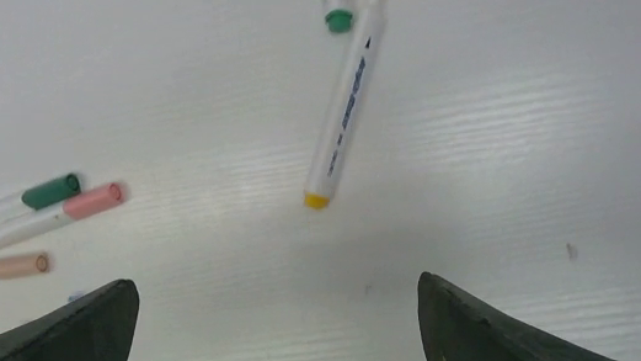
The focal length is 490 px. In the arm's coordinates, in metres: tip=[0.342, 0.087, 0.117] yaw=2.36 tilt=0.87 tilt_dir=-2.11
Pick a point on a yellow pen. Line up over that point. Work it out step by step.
Yellow pen: pixel (346, 88)
Where the gripper would land: (333, 256)
Error right in the image ≈ 0.007 m
Error up in the image ≈ 0.079 m
Image right, in the arm's axes = (cos(yaw), sin(yaw)) = (cos(2.36), sin(2.36)) = (-0.710, 0.704)
Image up, in the arm's axes = (-sin(yaw), cos(yaw)) = (-0.704, -0.710)
Move = error right × image right + error up × image up = 0.007 × (-0.710, 0.704) + 0.079 × (-0.704, -0.710) = (-0.061, -0.051) m
Goal = tip + move = (0.342, 0.087) + (-0.061, -0.051) = (0.281, 0.036) m
Distance to move = √((-0.061)² + (-0.051)²) = 0.080 m
Lined up to begin with (within 0.02 m)? 0.080 ≥ 0.02, so no
